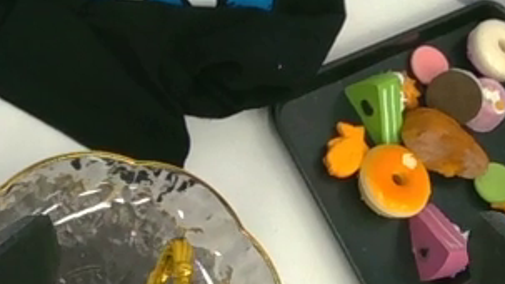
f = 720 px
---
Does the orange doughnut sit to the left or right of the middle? Right
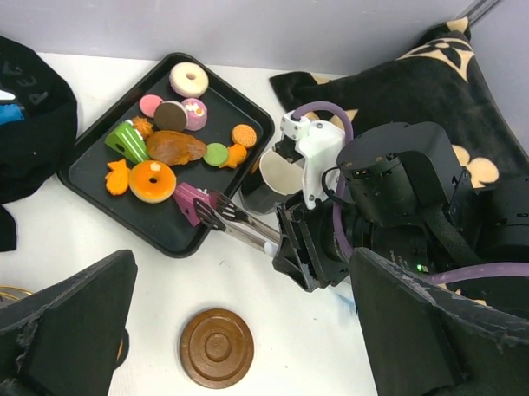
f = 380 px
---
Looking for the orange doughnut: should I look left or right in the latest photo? Left
